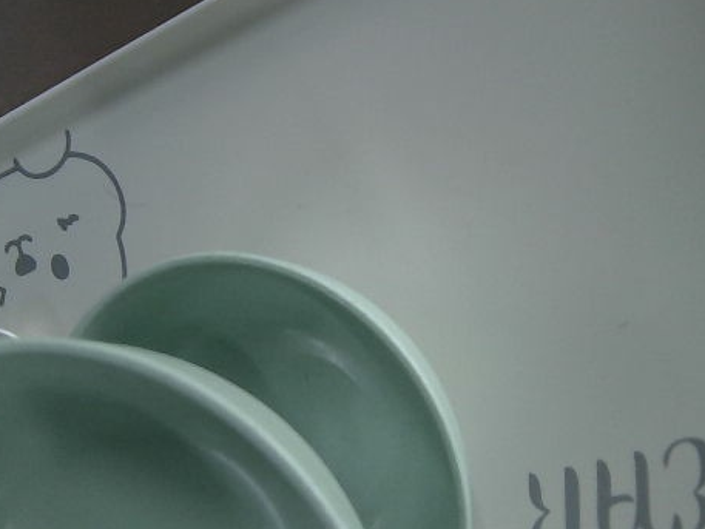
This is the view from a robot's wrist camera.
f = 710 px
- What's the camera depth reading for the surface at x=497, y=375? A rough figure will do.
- 23 cm
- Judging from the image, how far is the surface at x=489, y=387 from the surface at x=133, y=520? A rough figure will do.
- 11 cm
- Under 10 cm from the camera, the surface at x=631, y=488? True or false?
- false
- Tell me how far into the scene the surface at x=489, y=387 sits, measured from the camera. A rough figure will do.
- 23 cm
